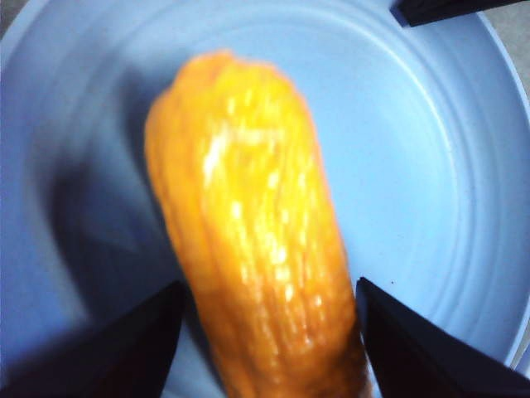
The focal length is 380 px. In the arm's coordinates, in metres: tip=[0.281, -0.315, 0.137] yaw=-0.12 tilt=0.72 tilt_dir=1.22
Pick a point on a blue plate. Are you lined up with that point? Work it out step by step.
Blue plate: pixel (431, 166)
Going straight down, the gripper lands at: (274, 289)
Offset right in the picture ≈ 0.078 m
Offset up in the picture ≈ 0.059 m
Picture right, in the arm's axes = (cos(yaw), sin(yaw)) = (cos(-0.12), sin(-0.12)) = (0.993, -0.120)
Picture up, in the arm's axes = (-sin(yaw), cos(yaw)) = (0.120, 0.993)
Move = offset right × picture right + offset up × picture up = 0.078 × (0.993, -0.120) + 0.059 × (0.120, 0.993) = (0.085, 0.049) m
New position = tip + move = (0.281, -0.315) + (0.085, 0.049) = (0.366, -0.266) m
Distance to move = √(0.085² + 0.049²) = 0.098 m
Lined up (within 0.02 m)? 0.098 ≥ 0.02, so no
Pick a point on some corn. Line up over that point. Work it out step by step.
Corn: pixel (257, 249)
Going straight down, the gripper lands at: (274, 289)
Offset right in the picture ≈ -0.012 m
Offset up in the picture ≈ 0.006 m
Picture right, in the arm's axes = (cos(yaw), sin(yaw)) = (cos(-0.12), sin(-0.12)) = (0.993, -0.120)
Picture up, in the arm's axes = (-sin(yaw), cos(yaw)) = (0.120, 0.993)
Move = offset right × picture right + offset up × picture up = -0.012 × (0.993, -0.120) + 0.006 × (0.120, 0.993) = (-0.011, 0.007) m
New position = tip + move = (0.281, -0.315) + (-0.011, 0.007) = (0.270, -0.308) m
Distance to move = √((-0.011)² + 0.007²) = 0.013 m
Lined up before moving (within 0.02 m)? 0.013 < 0.02, so yes
